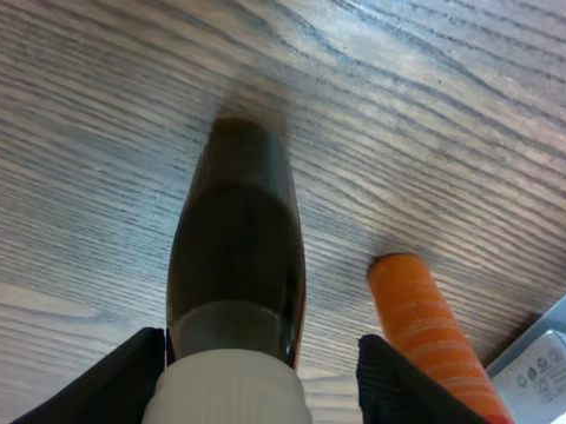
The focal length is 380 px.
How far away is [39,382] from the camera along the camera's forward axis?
0.692 ft

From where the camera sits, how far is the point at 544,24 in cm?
12.5

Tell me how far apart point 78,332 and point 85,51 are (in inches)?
5.53

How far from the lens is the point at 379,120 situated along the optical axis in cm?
13.9

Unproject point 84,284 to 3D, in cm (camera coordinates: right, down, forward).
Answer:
(-9.3, 3.4, 17.3)

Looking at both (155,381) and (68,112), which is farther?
(68,112)

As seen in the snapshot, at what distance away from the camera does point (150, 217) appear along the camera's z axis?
0.511 feet

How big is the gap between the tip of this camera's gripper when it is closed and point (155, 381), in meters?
0.025

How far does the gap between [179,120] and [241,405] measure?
103mm

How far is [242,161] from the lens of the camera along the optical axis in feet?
0.376

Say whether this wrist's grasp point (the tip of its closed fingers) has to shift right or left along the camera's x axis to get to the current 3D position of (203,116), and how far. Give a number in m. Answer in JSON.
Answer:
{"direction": "left", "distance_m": 0.022}

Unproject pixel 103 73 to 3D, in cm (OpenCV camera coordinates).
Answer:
(-6.1, -4.7, 12.5)

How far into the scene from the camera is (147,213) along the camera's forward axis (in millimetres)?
155

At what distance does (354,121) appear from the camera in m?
0.139

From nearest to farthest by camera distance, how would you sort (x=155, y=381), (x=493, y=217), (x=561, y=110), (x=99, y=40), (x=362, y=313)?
(x=155, y=381)
(x=99, y=40)
(x=561, y=110)
(x=493, y=217)
(x=362, y=313)

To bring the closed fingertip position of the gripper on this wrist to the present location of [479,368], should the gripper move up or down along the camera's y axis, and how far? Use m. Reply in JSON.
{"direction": "down", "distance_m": 0.018}

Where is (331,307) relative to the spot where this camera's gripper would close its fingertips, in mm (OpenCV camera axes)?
(30, 13, 93)

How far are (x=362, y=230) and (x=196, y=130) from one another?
79mm

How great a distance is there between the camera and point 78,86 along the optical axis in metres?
0.127

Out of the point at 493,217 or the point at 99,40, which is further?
the point at 493,217

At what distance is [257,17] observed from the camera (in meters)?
0.119

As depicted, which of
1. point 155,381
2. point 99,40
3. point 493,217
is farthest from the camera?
point 493,217

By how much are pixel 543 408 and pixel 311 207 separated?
0.458ft

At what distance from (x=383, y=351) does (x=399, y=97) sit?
90 millimetres

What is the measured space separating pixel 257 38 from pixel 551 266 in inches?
6.41

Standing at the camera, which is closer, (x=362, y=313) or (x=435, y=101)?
(x=435, y=101)

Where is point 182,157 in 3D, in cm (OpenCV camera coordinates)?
(-3.8, -2.1, 14.3)
